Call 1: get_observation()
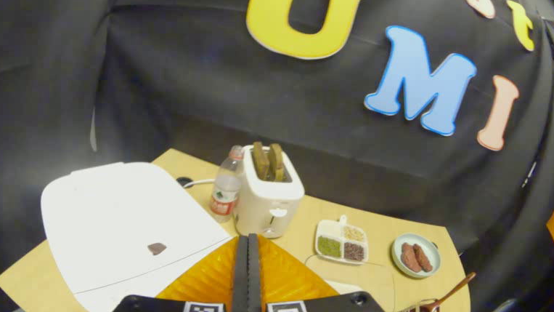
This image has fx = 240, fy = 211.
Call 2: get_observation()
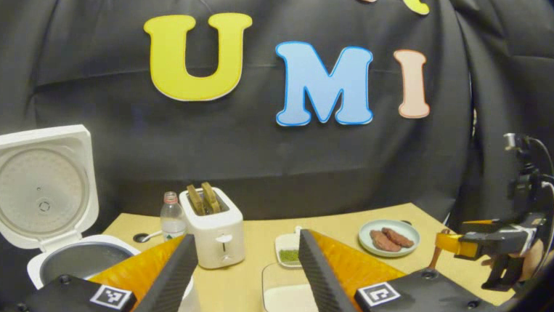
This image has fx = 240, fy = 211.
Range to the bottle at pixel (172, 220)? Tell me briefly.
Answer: It's roughly 54.6 cm from the lens.
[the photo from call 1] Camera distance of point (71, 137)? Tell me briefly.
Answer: 62.1 cm, roughly.
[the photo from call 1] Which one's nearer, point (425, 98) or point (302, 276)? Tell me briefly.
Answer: Point (302, 276) is the nearer one.
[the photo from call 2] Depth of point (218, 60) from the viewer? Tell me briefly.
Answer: Looks like 67.4 cm.
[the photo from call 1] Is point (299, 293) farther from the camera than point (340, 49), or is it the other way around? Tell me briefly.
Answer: Point (340, 49).
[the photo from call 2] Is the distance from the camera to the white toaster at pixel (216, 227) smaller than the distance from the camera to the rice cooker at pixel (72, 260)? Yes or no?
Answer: No.
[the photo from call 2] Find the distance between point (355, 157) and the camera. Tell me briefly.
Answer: Around 83.8 cm.
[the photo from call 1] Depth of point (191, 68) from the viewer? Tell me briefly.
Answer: 65.2 cm or so.
